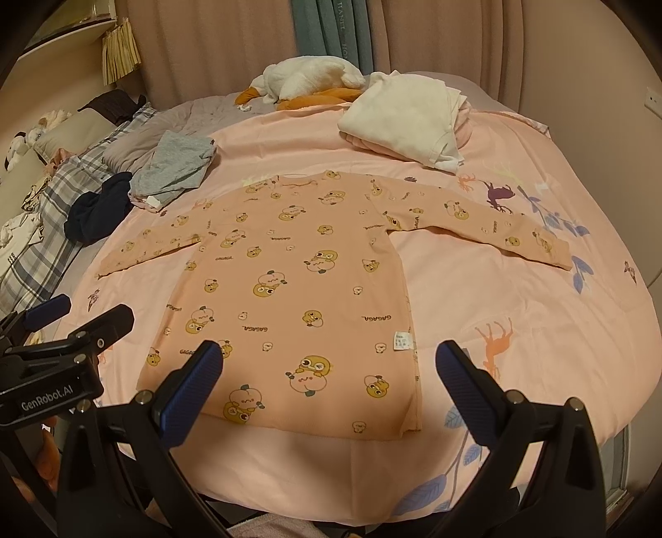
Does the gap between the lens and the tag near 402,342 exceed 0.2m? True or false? True.
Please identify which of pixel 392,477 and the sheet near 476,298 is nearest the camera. pixel 392,477
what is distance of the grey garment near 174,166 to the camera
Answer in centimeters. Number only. 58.9
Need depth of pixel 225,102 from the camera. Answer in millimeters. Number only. 1002
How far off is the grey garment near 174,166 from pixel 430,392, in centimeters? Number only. 79.4
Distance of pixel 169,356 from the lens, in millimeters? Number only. 286
